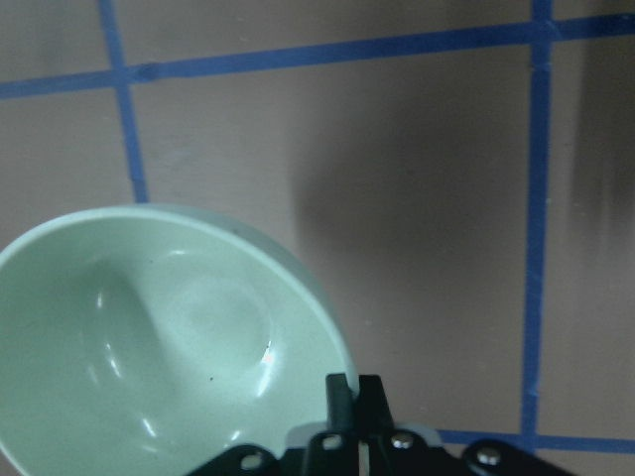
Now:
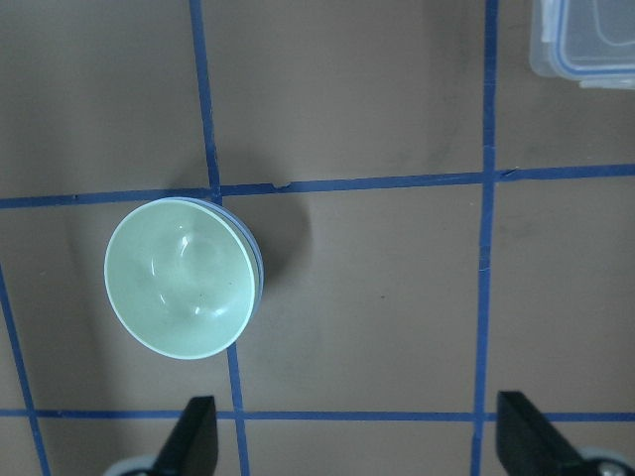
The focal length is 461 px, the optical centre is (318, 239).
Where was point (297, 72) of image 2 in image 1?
out of view
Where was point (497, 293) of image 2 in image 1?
hidden
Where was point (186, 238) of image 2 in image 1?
out of view
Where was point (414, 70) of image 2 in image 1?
out of view
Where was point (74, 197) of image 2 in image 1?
out of view
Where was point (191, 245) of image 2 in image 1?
out of view
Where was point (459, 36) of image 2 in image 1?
out of view
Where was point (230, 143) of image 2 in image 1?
out of view
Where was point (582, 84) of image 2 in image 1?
out of view
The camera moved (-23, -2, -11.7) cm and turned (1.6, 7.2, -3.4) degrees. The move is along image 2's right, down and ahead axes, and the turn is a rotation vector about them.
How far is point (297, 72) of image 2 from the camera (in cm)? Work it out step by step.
In image 1: out of view, so can't triangulate
Estimated depth ≈ 39.4 cm
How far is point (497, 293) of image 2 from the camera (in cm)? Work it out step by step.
In image 1: hidden, so can't triangulate
Estimated depth ≈ 42.5 cm
